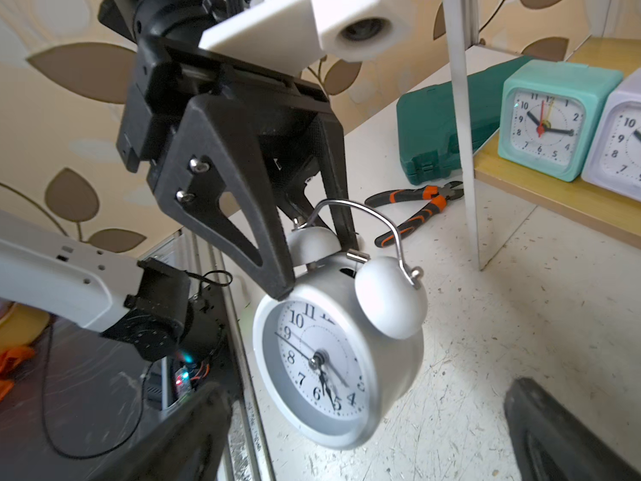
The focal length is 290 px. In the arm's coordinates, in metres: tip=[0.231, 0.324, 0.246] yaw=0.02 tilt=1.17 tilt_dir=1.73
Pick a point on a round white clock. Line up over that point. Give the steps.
Round white clock: at (337, 371)
Going straight down, the gripper lands at: (381, 413)
Error right in the picture ≈ -0.020 m
Error up in the picture ≈ 0.016 m
Picture right, in the arm's axes = (cos(yaw), sin(yaw)) = (cos(0.02), sin(0.02)) = (1.000, 0.020)
Picture up, in the arm's axes = (-sin(yaw), cos(yaw)) = (-0.020, 1.000)
Move = error right × picture right + error up × picture up = -0.020 × (1.000, 0.020) + 0.016 × (-0.020, 1.000) = (-0.020, 0.016) m
Goal = tip + move = (0.231, 0.324) + (-0.020, 0.016) = (0.211, 0.340) m
Distance to move = √((-0.020)² + 0.016²) = 0.026 m
Lined up to begin with (within 0.02 m)? 0.026 ≥ 0.02, so no
